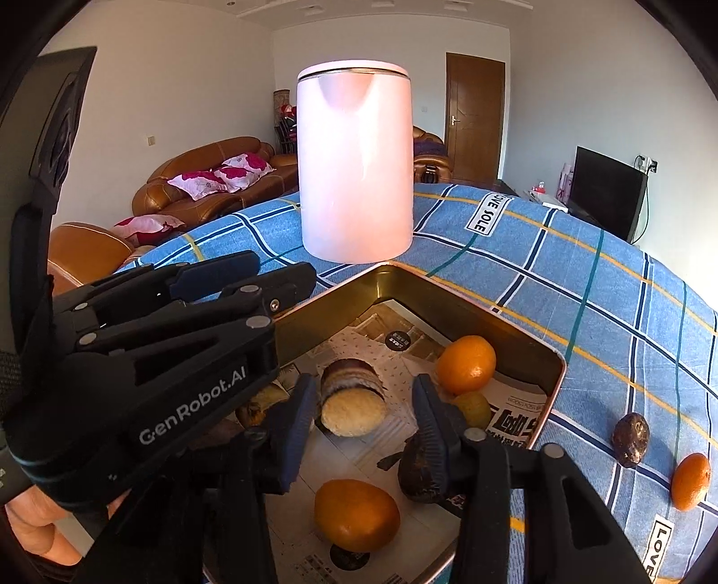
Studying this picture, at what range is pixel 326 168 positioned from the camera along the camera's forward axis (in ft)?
0.80

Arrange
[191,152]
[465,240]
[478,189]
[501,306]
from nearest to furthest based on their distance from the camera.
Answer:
1. [501,306]
2. [465,240]
3. [478,189]
4. [191,152]

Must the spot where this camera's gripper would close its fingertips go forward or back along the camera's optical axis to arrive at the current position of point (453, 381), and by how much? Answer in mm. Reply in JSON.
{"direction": "forward", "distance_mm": 21}

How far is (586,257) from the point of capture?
244 millimetres

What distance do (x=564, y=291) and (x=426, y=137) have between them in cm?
364.4

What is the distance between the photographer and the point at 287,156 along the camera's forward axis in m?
2.94

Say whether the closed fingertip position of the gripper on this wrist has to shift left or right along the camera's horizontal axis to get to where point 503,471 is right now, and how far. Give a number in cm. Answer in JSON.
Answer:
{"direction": "right", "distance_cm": 3.5}

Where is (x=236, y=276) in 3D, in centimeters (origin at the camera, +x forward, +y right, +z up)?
(13.8, -6.8, 1.8)

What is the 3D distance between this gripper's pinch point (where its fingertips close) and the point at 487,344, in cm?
8.1

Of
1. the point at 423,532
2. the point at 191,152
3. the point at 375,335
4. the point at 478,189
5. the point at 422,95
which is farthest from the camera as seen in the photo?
the point at 422,95

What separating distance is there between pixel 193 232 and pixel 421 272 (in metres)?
0.29

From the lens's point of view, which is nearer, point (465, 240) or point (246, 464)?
point (246, 464)

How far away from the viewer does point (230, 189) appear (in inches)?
76.80

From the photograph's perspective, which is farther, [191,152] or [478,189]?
[191,152]

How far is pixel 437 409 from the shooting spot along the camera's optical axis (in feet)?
0.28

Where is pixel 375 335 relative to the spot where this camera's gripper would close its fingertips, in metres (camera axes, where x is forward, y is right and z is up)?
(0.077, 0.009, 0.017)

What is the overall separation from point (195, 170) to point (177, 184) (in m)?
0.35

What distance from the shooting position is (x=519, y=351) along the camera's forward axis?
0.15 meters

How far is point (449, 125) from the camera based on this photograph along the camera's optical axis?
323.9cm

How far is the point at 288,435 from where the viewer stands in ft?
0.25

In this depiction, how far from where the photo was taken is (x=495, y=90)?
270.3 centimetres

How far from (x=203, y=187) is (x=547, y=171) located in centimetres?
317.2

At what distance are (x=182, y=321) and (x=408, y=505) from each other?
13.0 cm

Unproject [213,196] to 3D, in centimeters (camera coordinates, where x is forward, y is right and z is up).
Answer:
(169.7, -109.3, 83.0)

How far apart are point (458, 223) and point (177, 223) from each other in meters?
1.57

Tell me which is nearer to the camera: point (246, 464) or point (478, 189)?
point (246, 464)

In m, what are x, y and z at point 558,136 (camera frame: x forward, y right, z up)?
(1.719, 1.857, 1.637)
